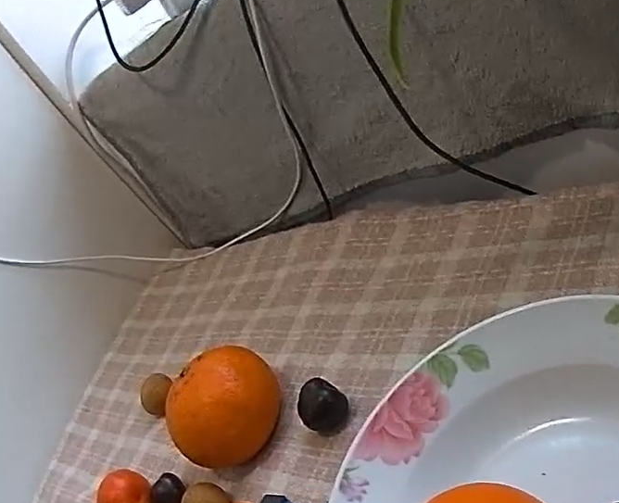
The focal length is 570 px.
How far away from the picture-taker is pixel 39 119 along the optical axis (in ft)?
1.700

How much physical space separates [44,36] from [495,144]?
45.1cm

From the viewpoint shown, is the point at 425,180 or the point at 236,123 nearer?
the point at 425,180

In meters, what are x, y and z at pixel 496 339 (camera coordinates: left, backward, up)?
(-0.078, -0.230, -0.036)

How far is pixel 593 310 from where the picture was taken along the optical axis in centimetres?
20.6

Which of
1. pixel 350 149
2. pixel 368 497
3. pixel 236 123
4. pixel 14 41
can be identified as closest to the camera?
pixel 368 497

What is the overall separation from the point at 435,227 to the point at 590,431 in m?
0.192

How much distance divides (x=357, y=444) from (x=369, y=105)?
0.231 metres

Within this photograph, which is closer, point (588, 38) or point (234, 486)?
point (588, 38)

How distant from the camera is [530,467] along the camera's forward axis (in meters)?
0.202

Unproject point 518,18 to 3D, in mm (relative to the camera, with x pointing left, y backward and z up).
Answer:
(-104, -278, 131)

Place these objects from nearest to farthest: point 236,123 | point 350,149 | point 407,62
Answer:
point 407,62, point 350,149, point 236,123

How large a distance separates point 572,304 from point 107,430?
1.269 feet

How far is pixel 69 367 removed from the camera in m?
0.514

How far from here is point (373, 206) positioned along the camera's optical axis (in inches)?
16.93

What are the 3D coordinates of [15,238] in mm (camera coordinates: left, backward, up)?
(282, -494, 25)

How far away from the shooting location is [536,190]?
34.7 cm

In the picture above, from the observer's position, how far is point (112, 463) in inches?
16.08

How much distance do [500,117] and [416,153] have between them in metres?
0.070

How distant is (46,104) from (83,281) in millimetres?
182

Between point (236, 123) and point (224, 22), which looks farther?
point (236, 123)

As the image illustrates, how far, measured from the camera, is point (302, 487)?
0.278 m

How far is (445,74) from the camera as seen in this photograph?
0.329m
